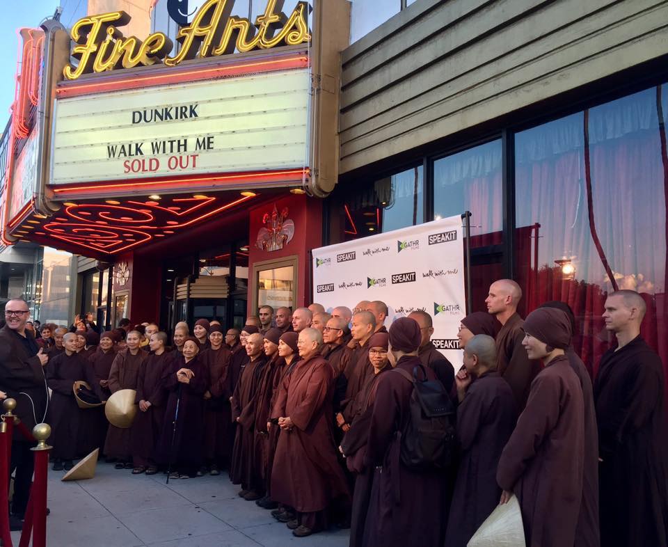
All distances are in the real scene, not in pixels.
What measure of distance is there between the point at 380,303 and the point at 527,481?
3343 millimetres

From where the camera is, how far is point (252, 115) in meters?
8.95

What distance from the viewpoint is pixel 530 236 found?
644cm

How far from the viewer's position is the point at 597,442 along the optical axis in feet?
12.7

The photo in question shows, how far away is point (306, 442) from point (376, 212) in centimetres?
374

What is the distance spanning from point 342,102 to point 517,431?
247 inches

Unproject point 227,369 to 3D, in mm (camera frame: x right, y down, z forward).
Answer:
(-1428, 1287, 8422)

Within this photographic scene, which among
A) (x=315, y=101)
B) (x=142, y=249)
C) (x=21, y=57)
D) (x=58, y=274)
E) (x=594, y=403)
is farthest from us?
(x=58, y=274)

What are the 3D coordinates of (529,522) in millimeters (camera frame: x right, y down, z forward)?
(1133, 1449, 3635)

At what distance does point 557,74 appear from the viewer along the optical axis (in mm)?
5863

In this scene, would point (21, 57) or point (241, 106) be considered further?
point (21, 57)

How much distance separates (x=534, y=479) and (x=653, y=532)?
1.05m

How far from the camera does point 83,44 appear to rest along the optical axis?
1016 cm

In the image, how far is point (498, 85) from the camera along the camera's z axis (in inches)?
256

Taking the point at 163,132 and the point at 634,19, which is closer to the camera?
the point at 634,19

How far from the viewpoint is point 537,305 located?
20.4 ft

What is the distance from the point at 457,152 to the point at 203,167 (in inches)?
148

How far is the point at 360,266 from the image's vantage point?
25.4 ft

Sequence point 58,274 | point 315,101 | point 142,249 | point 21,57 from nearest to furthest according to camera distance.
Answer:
1. point 315,101
2. point 21,57
3. point 142,249
4. point 58,274

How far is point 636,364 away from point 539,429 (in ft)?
3.45

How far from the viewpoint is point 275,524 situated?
623cm

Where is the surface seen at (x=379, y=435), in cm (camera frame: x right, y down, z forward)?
(32, 114, 439)

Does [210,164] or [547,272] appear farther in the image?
[210,164]
